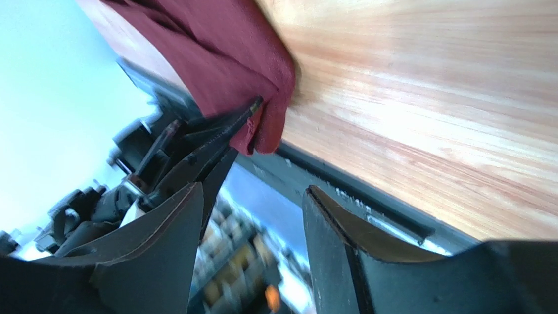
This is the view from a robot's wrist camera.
Prompt: distance from fingertips to the napkin at (215, 47)?
A: 76 mm
B: 151 mm
Response: B

